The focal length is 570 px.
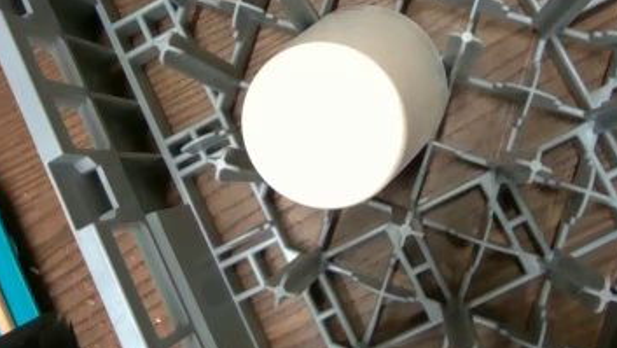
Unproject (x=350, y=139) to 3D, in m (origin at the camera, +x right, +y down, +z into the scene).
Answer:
(0.014, -0.011, 0.183)

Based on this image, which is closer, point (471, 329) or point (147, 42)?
point (471, 329)

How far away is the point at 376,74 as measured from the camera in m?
0.18

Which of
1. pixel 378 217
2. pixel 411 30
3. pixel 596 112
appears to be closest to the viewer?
pixel 411 30

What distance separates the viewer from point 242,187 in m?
0.31

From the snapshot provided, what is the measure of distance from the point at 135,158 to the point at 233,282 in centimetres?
8.4

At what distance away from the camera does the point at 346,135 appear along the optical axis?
0.601 ft

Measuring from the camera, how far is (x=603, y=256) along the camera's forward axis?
0.890ft

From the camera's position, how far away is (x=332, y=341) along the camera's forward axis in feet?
0.96

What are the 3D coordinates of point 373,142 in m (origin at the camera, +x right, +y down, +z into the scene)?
(0.021, -0.010, 0.182)

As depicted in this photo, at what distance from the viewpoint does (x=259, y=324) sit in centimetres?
30.9

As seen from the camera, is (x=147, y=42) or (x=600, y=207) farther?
(x=147, y=42)

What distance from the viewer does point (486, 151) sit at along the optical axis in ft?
0.94

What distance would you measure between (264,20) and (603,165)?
0.611 feet

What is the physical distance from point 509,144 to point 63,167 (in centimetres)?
20.2

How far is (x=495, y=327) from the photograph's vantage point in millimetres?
279

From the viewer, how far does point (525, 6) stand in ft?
0.91

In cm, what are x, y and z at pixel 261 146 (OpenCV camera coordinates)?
(-1.5, -1.0, 19.0)

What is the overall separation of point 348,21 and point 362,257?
0.13 metres

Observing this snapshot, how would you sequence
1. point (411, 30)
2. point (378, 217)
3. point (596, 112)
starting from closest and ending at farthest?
point (411, 30) < point (596, 112) < point (378, 217)

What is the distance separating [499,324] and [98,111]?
0.710 ft

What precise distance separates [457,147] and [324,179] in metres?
0.13

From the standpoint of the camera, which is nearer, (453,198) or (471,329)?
(471,329)
